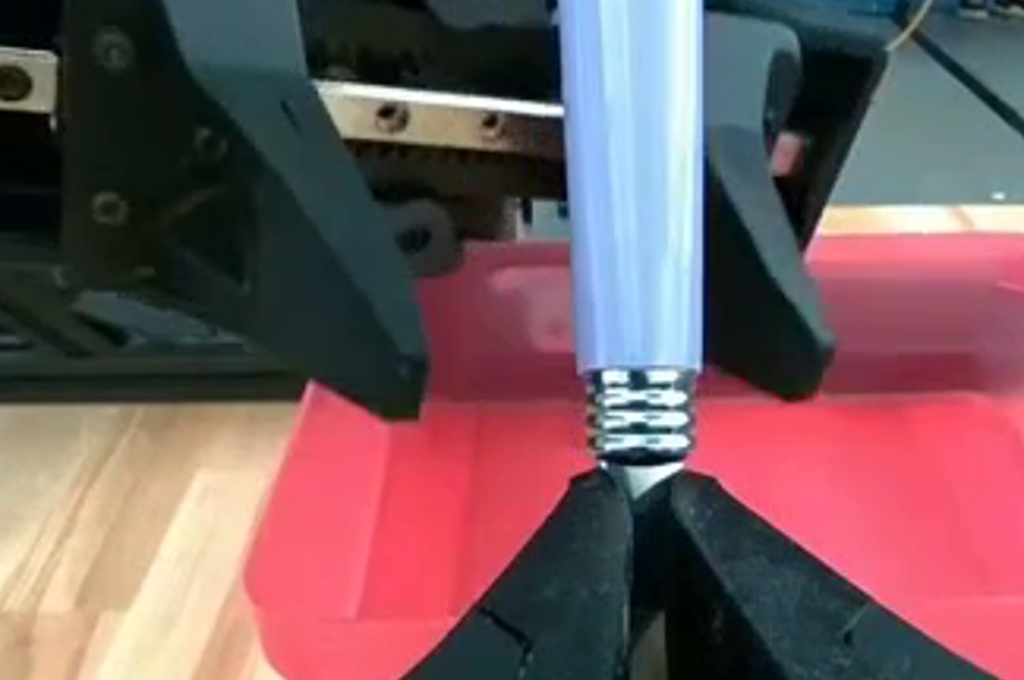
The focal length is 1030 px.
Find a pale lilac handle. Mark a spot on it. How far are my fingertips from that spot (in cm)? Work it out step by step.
Where the fingertips would meet: at (666, 530), depth ≈ 10.9 cm
Pale lilac handle: at (622, 83), depth ≈ 10.3 cm
Forward = object depth - fingertip depth = 10.3 - 10.9 = -0.6 cm
Right of the fingertips ≈ -0.5 cm
Down from the fingertips ≈ -4.6 cm
Total distance = √(forward² + right² + down²) = √((-0.6)² + (-0.5)² + (-4.6)²) = 4.7 cm
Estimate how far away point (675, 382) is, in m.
0.105
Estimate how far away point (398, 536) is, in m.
0.334
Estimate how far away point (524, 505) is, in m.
0.347
